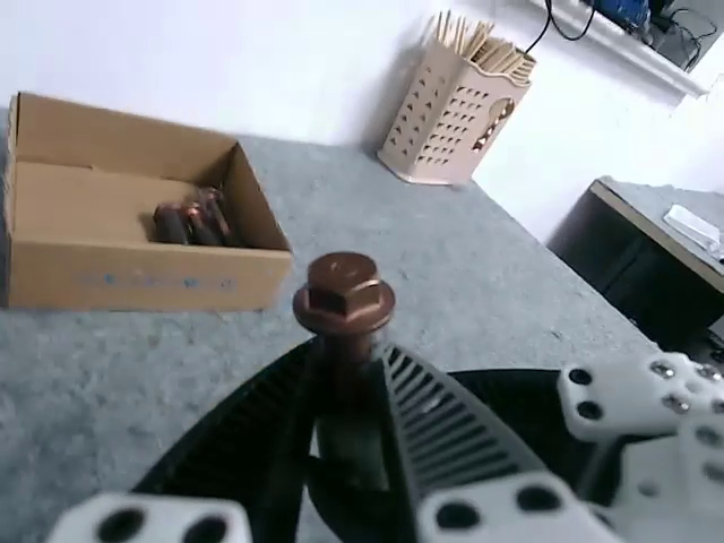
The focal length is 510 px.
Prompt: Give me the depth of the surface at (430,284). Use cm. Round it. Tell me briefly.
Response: The surface at (430,284) sits about 45 cm away.

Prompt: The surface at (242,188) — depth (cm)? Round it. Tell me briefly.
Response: Close to 39 cm.

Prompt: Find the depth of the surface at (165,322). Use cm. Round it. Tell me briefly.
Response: Around 29 cm.

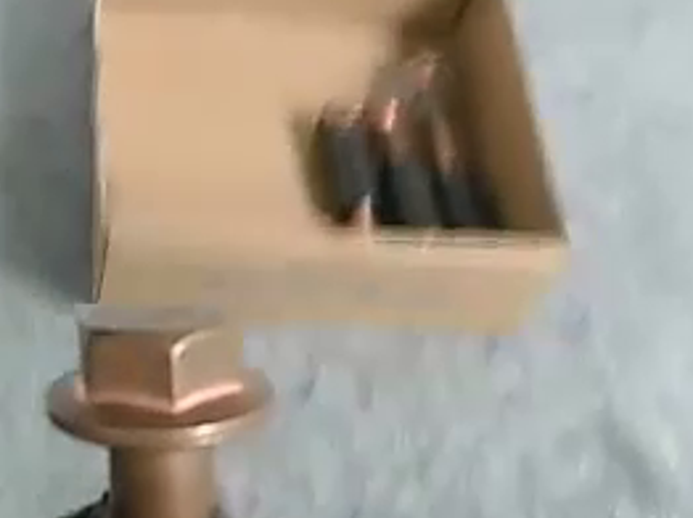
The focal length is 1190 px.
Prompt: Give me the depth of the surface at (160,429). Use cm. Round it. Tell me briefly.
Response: The surface at (160,429) sits about 12 cm away.

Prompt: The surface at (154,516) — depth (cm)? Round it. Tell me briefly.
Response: Close to 12 cm.

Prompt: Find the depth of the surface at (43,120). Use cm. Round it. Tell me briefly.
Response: Around 44 cm.

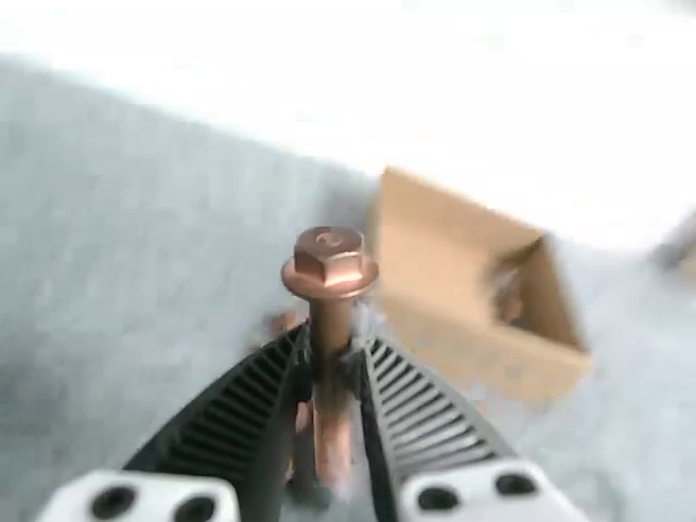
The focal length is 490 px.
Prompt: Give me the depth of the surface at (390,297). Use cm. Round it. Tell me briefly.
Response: The surface at (390,297) sits about 29 cm away.

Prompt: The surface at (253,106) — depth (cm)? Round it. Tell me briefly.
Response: Close to 43 cm.

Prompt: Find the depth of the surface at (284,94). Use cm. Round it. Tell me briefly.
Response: Around 43 cm.

